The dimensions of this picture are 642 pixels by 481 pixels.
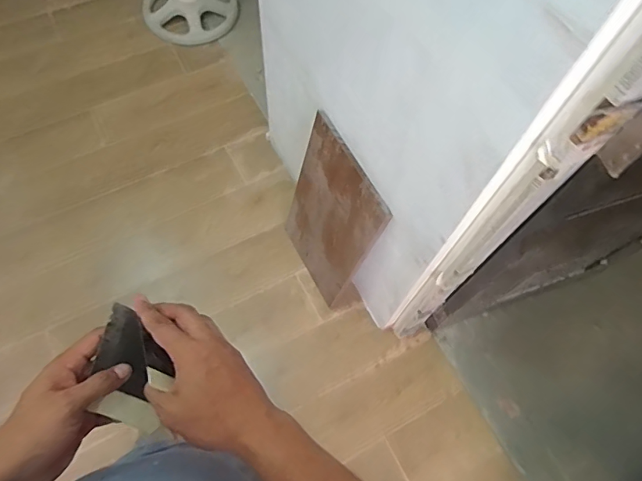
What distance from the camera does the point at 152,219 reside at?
1732 millimetres

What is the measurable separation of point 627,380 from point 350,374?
1.04 m

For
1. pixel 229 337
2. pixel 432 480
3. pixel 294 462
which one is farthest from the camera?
pixel 229 337

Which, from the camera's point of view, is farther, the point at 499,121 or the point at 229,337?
the point at 229,337

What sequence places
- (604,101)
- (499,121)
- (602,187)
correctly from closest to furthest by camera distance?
(604,101) < (499,121) < (602,187)

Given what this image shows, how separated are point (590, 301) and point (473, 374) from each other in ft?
1.67

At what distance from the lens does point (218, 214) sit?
1719 mm

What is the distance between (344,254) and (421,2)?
77.2 centimetres

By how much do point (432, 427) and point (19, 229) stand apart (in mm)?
1602

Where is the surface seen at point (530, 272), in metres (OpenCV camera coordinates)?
(0.536, 0.081, 1.161)

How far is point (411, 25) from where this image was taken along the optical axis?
0.73 meters

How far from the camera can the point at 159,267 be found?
5.346 feet

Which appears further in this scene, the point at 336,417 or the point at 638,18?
the point at 336,417

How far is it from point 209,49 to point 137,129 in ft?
1.60

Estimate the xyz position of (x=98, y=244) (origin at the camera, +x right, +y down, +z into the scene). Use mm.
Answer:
(-811, 17, 1692)

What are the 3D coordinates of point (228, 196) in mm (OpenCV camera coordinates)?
(-349, -166, 1749)

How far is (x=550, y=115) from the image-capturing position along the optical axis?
573mm

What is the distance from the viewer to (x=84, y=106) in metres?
1.97

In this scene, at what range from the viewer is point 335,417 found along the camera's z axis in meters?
1.46

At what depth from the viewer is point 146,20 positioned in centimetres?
208.9

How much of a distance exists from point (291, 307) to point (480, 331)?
25.76 inches

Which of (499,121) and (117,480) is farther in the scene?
(499,121)

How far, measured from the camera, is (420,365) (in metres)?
1.50
